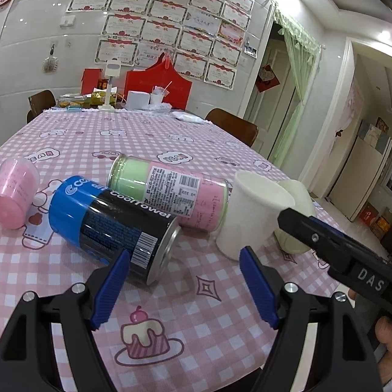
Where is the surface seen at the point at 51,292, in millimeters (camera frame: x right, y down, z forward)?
(-122, 82, 107)

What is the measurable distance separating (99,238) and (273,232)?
0.253 metres

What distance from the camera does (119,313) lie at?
121 millimetres

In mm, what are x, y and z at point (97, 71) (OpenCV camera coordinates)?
(-556, -731, 799)

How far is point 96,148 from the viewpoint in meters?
0.354

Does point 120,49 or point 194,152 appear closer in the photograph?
point 194,152

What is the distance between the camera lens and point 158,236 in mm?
126

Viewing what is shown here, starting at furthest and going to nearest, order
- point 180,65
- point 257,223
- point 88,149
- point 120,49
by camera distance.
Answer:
point 180,65
point 120,49
point 88,149
point 257,223

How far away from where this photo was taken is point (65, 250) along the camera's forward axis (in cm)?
14.8

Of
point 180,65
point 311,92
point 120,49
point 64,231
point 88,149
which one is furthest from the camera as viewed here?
point 311,92

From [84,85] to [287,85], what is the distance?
217.7cm

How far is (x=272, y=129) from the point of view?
2144 millimetres

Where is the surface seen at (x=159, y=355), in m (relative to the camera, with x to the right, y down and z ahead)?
(-0.025, 0.120, 0.101)

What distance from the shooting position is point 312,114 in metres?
1.770

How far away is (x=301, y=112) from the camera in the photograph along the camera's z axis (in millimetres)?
1841

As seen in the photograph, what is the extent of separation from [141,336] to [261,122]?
8.268 ft

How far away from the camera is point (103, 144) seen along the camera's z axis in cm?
37.7

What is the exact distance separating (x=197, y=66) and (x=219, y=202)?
137.3 cm

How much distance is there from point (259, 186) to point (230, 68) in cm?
151.2

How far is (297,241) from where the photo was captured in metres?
0.221

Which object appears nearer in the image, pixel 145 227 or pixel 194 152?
pixel 145 227

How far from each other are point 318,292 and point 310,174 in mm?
2251

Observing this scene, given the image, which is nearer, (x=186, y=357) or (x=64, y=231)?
(x=186, y=357)
